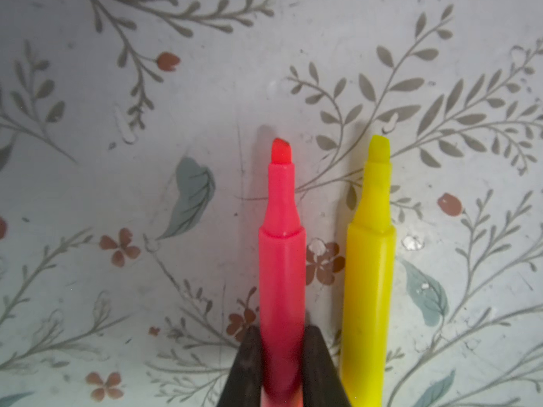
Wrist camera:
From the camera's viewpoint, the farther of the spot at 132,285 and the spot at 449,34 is the spot at 132,285.
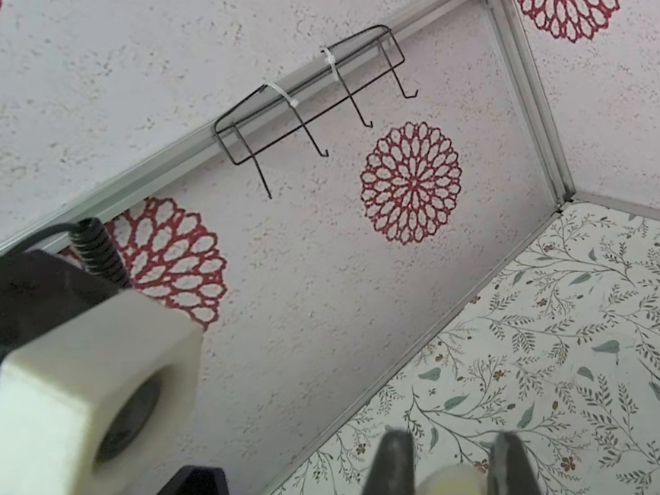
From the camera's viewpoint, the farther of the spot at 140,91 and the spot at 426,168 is the spot at 426,168.
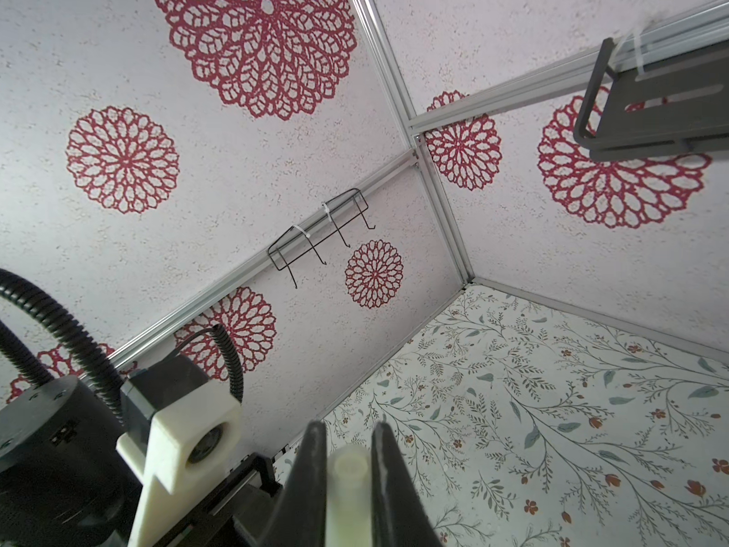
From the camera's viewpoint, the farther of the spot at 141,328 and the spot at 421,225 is the spot at 421,225.
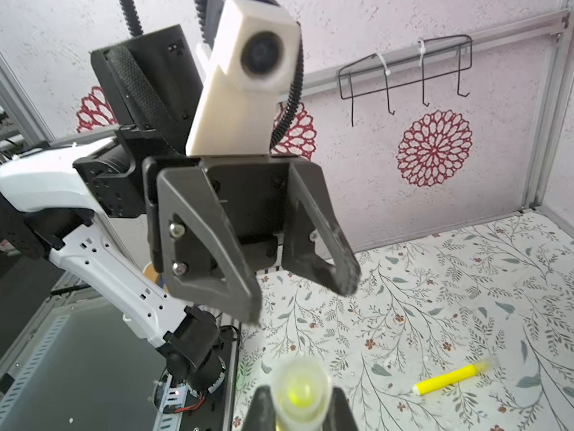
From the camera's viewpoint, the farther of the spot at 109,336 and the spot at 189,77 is the spot at 109,336.
